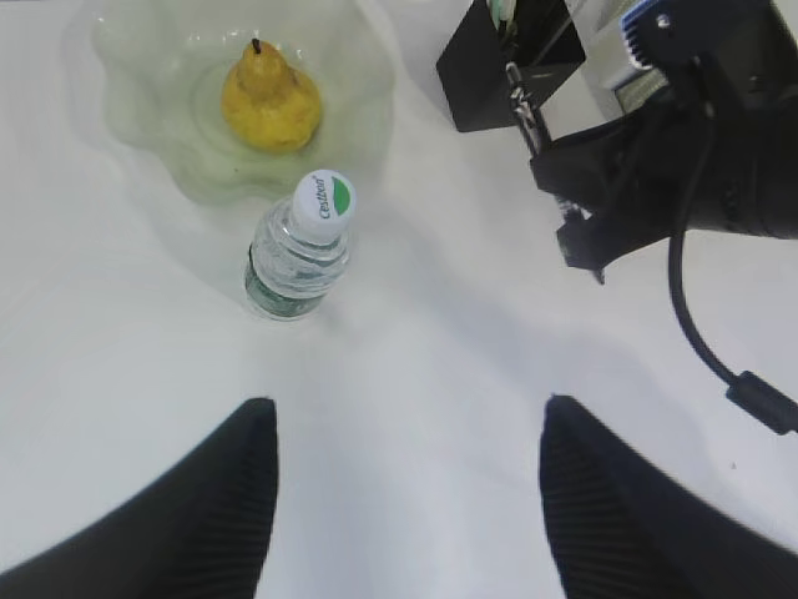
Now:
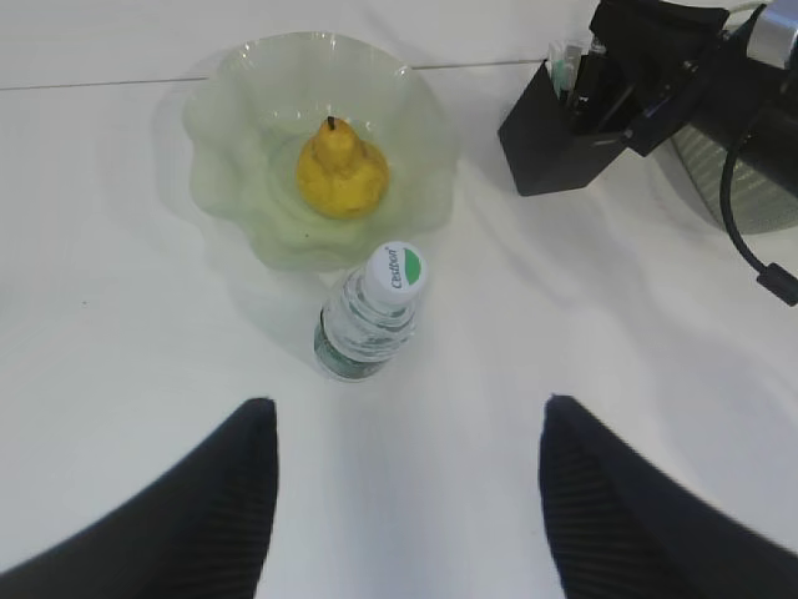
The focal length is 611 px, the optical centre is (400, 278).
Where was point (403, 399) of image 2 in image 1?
[338, 338]
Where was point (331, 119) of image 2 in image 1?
[256, 41]
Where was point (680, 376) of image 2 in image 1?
[609, 311]
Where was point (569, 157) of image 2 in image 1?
[506, 91]
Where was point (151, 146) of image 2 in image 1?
[59, 69]
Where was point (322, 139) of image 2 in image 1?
[247, 64]
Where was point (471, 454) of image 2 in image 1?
[407, 390]
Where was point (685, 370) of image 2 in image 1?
[613, 305]
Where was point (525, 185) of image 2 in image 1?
[463, 120]
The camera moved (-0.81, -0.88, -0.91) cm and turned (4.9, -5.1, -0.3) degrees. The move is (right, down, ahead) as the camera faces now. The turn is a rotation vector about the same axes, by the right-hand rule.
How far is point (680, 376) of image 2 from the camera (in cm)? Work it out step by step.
Same point in image 1: (609, 311)
Lens distortion: small
Without the rotation = (609, 311) rotated by (-4.9, 5.1, 0.3) degrees = (674, 367)
Parallax in y = 367 - 376 = -9 px, too small to triangulate
Estimated depth: about 54.9 cm
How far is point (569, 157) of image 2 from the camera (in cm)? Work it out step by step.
Same point in image 1: (506, 91)
Lens distortion: small
Without the rotation = (506, 91) rotated by (-4.9, 5.1, 0.3) degrees = (561, 144)
Parallax in y = 144 - 157 = -13 px
Pixels from centre = 144 - 278 = -134 px
Depth = (focal length * move down - pixels from centre * move ahead) / parallax = (611 * (-0.88) - (-134) * (-0.91)) / (-13) = (-537.68 - 121.94) / (-13) = -659.62 / (-13) = 50.7 cm
